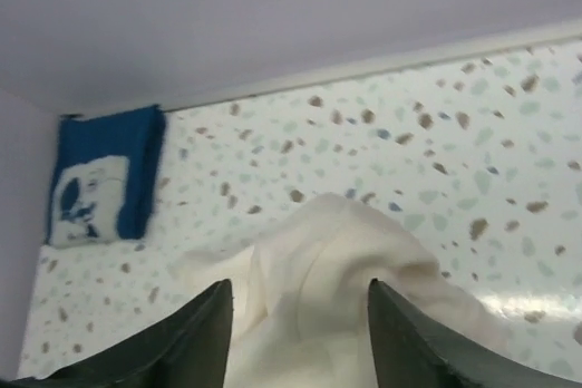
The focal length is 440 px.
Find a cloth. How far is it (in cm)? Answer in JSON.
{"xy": [109, 154], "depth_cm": 67.7}
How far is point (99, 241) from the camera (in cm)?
65.9
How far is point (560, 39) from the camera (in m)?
0.454
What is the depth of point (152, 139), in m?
0.659
